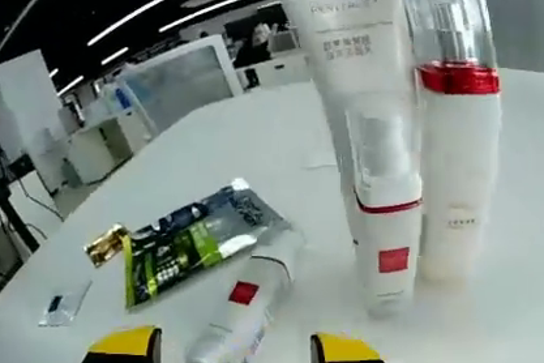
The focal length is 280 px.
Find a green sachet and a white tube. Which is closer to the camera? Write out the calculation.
Green sachet: pixel (183, 246), depth ≈ 26.0 cm
White tube: pixel (343, 63), depth ≈ 9.8 cm
Depths: 9.8 < 26.0
Closer to the camera: white tube
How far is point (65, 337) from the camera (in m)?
0.203
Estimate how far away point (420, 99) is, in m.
0.094
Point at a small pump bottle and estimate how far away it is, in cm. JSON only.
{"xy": [386, 212], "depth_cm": 9.9}
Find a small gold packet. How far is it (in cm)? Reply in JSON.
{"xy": [107, 243], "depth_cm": 32.0}
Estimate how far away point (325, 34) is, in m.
0.094
